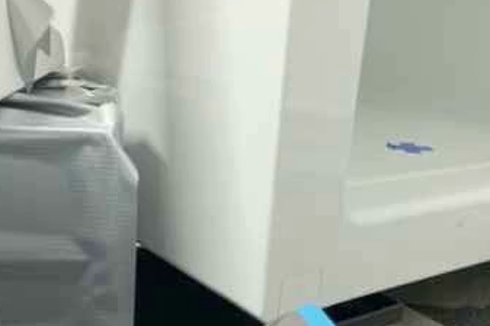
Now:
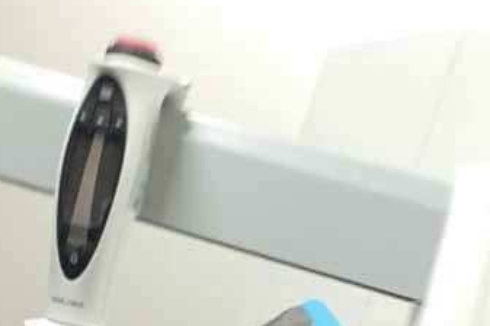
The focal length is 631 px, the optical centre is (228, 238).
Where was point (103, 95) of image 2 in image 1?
out of view
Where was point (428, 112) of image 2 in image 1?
out of view
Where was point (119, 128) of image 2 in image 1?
out of view
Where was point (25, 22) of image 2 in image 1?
out of view
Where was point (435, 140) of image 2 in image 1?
out of view
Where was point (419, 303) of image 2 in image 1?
out of view
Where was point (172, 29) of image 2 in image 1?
out of view
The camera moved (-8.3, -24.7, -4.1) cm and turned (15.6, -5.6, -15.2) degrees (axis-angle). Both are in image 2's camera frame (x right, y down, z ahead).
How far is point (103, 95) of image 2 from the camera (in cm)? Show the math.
Match in image 1: out of view, so can't triangulate
Depth by eye ≈ 24.3 cm
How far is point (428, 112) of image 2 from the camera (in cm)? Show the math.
Match in image 1: out of view, so can't triangulate
Depth by eye ≈ 39.5 cm
